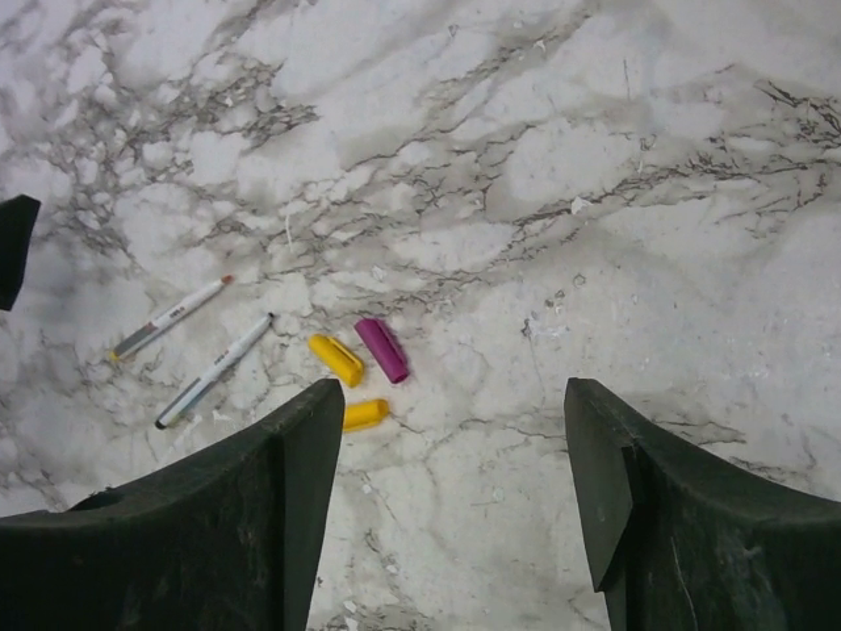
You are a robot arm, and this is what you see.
estimated depth of the yellow cap seen at column 343, row 362 (centimetres):
32.8
sideways alignment to the magenta cap seen at column 373, row 334 (centimetres):
5.2 left
lateral gap from the gripper to the yellow cap seen at column 343, row 362 (centimetres):
7.1 left
remaining stroke from the gripper tips to the magenta cap seen at column 373, row 334 (centimetres):
11.7
